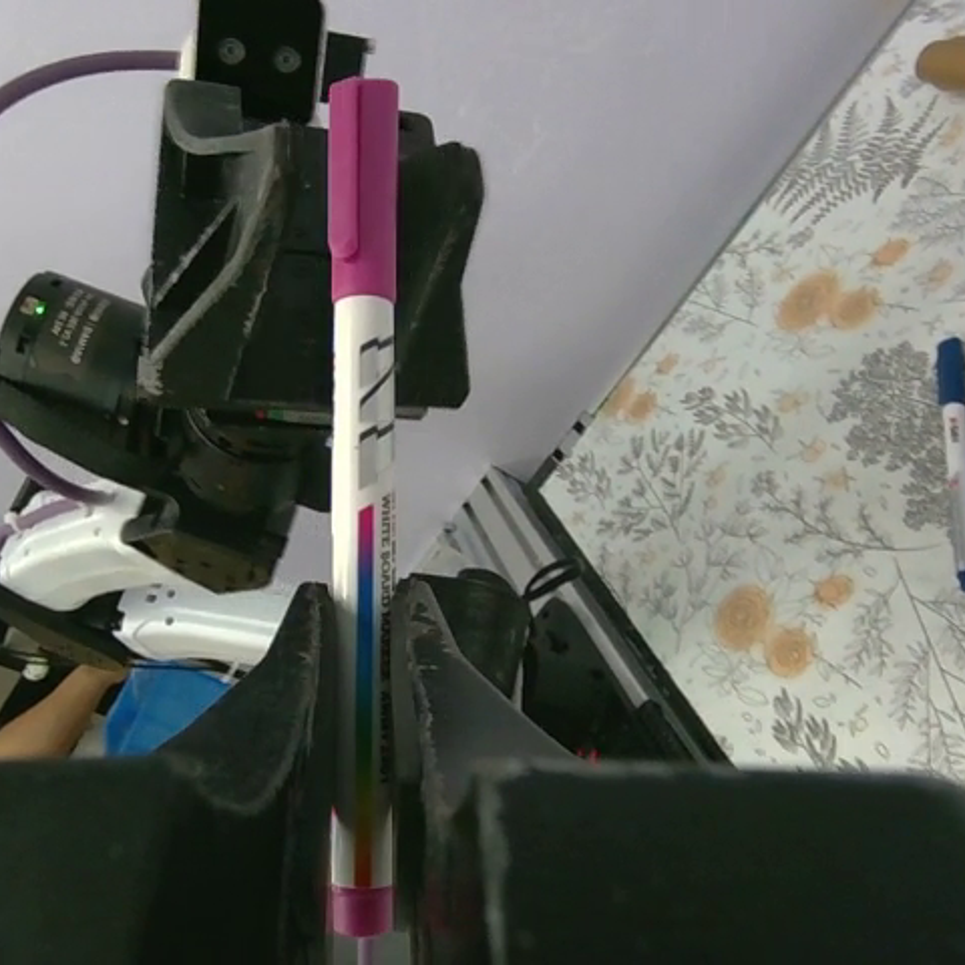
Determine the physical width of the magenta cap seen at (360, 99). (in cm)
1.1 cm.
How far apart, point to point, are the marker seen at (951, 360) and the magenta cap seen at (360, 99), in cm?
41.8 cm.
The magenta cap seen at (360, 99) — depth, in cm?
14.4 cm.
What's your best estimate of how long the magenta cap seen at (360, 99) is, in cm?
3.6 cm.
